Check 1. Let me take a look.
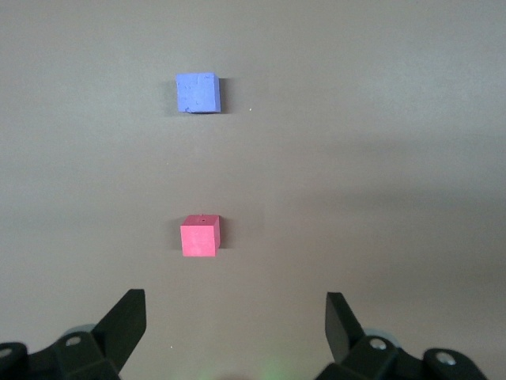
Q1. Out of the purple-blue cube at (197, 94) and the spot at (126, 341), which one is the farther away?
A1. The purple-blue cube at (197, 94)

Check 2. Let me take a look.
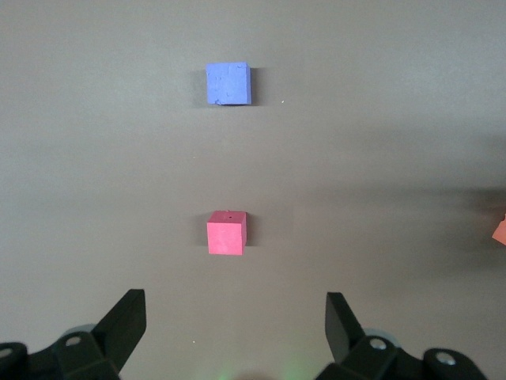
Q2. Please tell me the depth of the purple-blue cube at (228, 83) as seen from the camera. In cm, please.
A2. 45.5 cm

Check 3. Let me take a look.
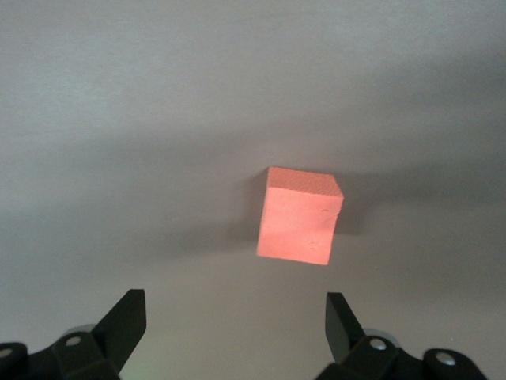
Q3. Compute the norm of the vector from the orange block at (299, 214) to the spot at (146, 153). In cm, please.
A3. 15.7 cm

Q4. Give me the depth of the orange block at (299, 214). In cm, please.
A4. 23.6 cm

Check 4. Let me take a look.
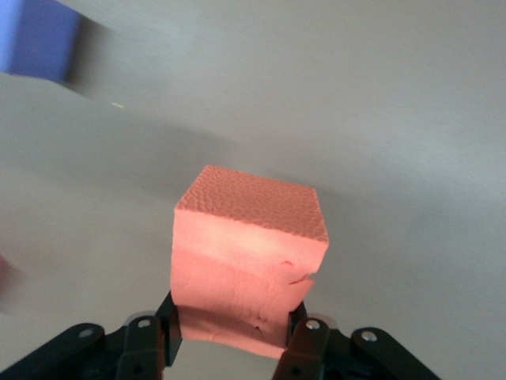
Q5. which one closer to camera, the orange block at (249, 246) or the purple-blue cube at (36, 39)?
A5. The orange block

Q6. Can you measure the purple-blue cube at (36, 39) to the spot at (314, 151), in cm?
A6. 22.5 cm

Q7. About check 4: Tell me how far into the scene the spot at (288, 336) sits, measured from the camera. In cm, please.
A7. 12.4 cm

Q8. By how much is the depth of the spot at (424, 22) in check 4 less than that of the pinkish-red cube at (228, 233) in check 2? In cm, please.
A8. 28.7 cm

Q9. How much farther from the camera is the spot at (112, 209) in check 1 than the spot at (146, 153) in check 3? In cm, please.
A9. 30.5 cm

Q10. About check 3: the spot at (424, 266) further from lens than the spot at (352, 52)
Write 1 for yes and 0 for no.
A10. 1

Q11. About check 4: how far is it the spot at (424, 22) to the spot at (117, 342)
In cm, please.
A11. 28.8 cm

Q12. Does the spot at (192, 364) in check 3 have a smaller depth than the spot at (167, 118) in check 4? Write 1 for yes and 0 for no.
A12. 0

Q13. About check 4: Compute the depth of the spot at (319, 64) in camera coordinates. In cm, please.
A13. 24.7 cm

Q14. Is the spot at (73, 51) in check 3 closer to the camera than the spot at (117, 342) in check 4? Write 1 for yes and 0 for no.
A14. 0

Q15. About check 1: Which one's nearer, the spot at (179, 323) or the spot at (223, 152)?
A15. The spot at (223, 152)

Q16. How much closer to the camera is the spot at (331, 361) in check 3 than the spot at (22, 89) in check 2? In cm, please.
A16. 18.0 cm

